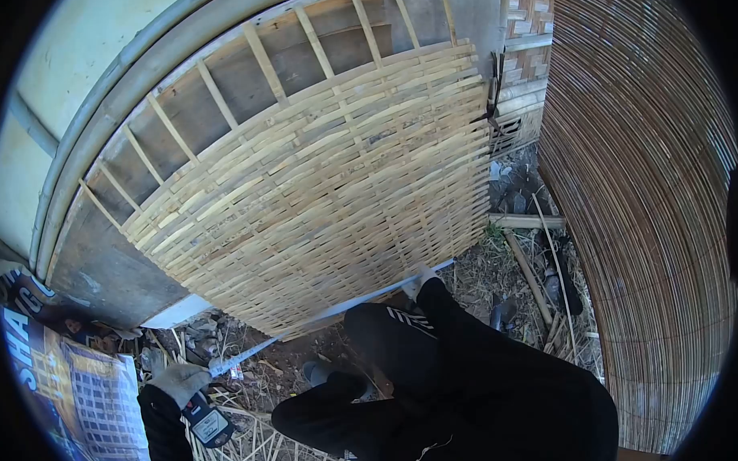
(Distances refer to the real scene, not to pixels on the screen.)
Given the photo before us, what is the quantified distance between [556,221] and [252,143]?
3.826 feet

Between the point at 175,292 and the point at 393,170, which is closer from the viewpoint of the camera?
the point at 393,170

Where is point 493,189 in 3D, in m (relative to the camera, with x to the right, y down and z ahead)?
(0.578, -0.187, 1.036)

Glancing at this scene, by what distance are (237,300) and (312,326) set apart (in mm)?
349

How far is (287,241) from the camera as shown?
60.2cm

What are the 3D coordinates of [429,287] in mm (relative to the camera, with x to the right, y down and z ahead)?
(157, 147, 616)

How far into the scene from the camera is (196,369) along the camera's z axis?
313 mm

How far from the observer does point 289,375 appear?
35.11 inches

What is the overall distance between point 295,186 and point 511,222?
0.91 meters

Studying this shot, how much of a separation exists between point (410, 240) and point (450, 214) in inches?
6.36

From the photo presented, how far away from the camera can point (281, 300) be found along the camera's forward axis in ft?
2.43

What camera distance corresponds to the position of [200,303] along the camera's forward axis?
98.4 centimetres

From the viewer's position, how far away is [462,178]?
0.71 meters

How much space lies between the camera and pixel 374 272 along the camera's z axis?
81.9 centimetres

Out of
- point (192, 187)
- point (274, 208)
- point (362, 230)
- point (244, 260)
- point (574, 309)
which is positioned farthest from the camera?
point (574, 309)

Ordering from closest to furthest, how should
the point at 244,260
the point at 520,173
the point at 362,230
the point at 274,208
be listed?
the point at 274,208, the point at 244,260, the point at 362,230, the point at 520,173

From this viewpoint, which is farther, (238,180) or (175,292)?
(175,292)

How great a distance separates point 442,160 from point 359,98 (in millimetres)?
298

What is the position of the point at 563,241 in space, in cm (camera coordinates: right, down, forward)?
(90.9, 5.6, 89.2)

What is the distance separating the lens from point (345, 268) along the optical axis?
2.459 feet

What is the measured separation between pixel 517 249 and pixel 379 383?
0.79 m

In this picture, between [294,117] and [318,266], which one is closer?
[294,117]

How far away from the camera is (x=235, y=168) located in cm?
43.1
